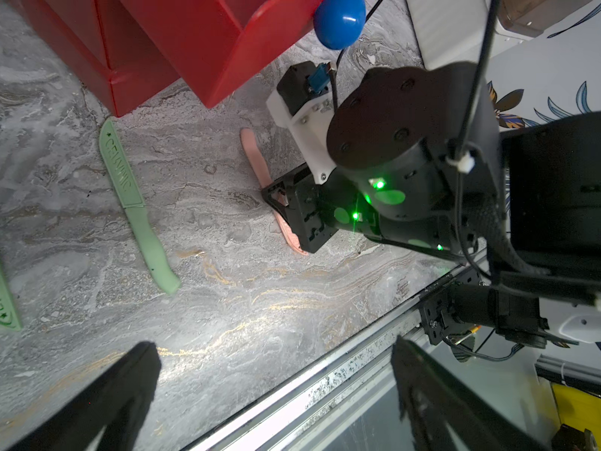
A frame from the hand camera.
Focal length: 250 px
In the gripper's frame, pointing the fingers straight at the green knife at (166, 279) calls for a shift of 10.8 cm to the left and 7.7 cm down.
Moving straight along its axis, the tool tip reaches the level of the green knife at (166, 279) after 13.1 cm.
